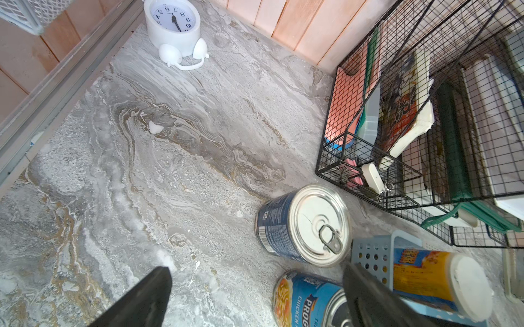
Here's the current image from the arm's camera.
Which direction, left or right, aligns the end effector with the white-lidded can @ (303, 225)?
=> Right for the white-lidded can @ (303, 225).
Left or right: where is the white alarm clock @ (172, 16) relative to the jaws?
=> Confirmed: left.
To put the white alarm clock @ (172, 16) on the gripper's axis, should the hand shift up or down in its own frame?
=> Go up.
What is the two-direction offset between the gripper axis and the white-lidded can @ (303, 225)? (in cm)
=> Move 5.0 cm right and 5.6 cm down.
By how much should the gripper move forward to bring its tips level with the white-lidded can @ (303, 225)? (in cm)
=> The white-lidded can @ (303, 225) is 9.0 cm ahead.
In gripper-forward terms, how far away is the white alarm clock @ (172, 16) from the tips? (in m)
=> Roughly 0.325 m ahead of the tips.
